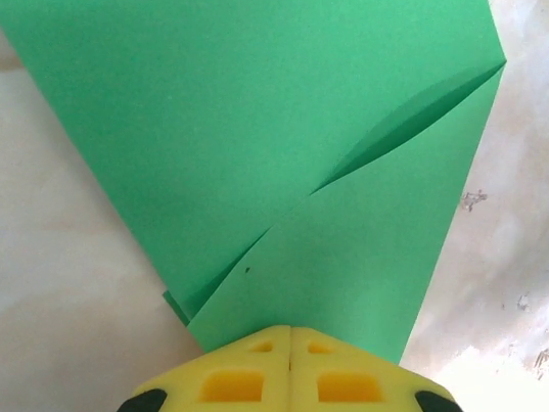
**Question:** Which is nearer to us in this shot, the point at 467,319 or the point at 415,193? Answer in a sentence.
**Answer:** When the point at 467,319 and the point at 415,193 are compared by distance to the camera, the closer is the point at 415,193.

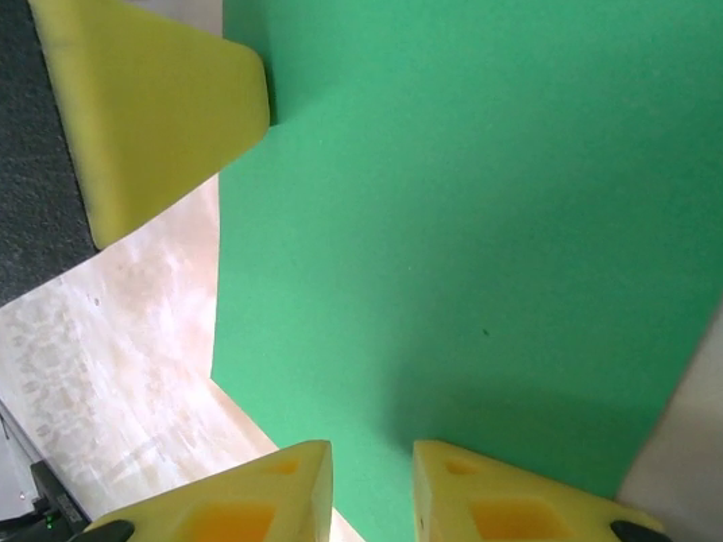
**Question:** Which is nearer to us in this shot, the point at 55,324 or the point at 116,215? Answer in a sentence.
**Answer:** When the point at 55,324 and the point at 116,215 are compared by distance to the camera, the closer is the point at 116,215.

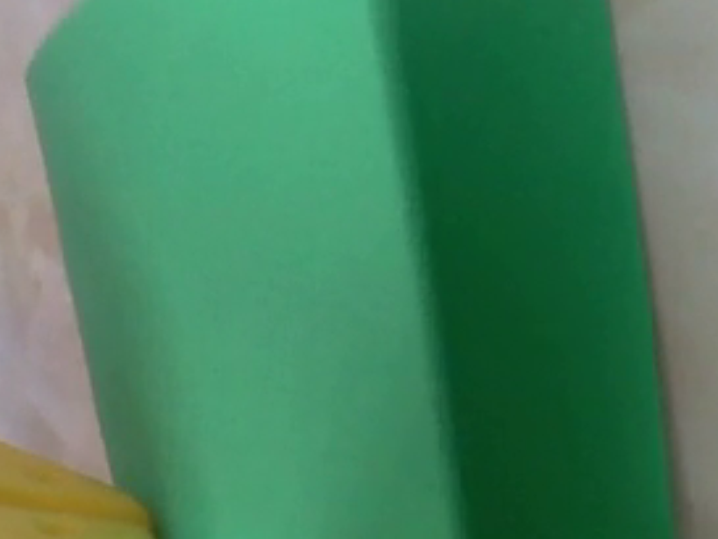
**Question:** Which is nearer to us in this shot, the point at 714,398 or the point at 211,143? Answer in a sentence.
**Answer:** When the point at 714,398 and the point at 211,143 are compared by distance to the camera, the closer is the point at 714,398.

